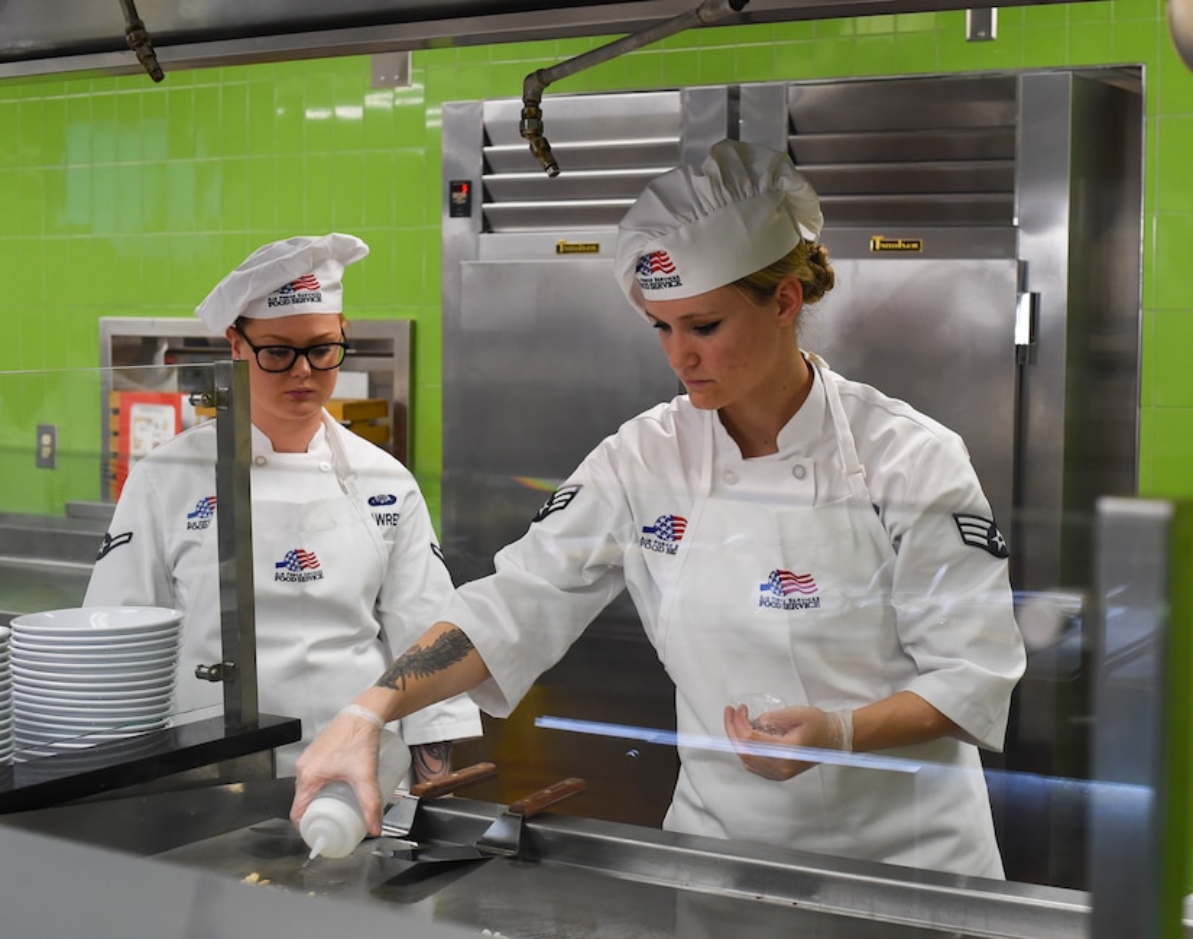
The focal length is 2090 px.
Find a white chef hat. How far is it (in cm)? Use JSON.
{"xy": [713, 223], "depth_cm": 279.5}
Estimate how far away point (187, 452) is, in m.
2.508
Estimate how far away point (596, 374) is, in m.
4.246
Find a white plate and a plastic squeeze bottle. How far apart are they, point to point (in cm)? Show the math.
White plate: pixel (94, 619), depth ≈ 244.8 cm
Plastic squeeze bottle: pixel (343, 808), depth ≈ 225.7 cm
Difference in the image plane ≈ 36.6 cm
Depth difference = 244.8 − 225.7 = 19.1 cm
Straight-line distance = √(difference in the image plane² + depth difference²) = √(36.6² + 19.1²) = 41.3 cm
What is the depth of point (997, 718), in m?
2.226
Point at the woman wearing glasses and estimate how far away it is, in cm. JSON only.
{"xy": [301, 515], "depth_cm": 282.0}
